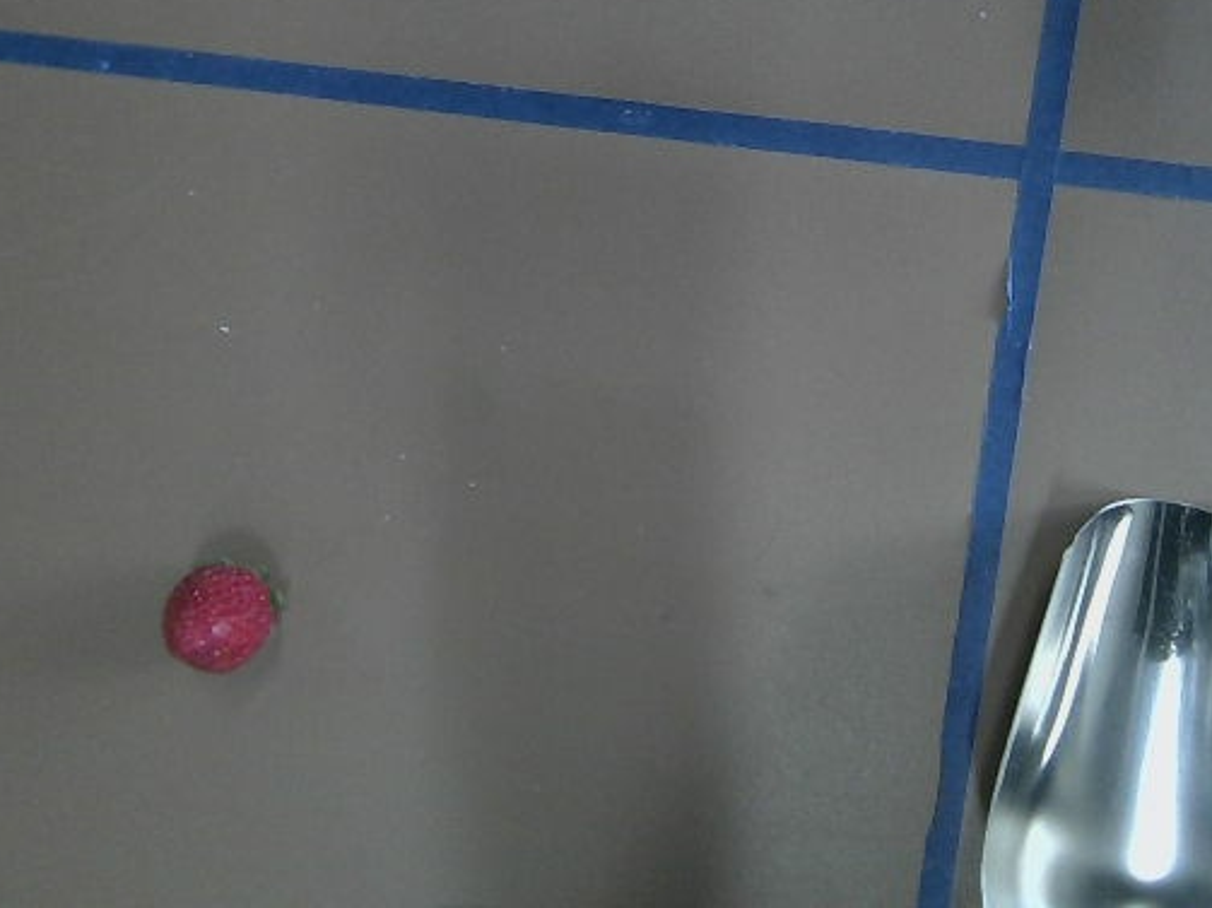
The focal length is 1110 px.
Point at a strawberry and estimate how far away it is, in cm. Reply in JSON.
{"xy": [220, 608], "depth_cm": 33.2}
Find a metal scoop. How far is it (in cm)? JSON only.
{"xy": [1169, 769], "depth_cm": 31.6}
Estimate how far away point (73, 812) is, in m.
0.36
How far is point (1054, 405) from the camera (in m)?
0.33
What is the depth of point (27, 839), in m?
0.36
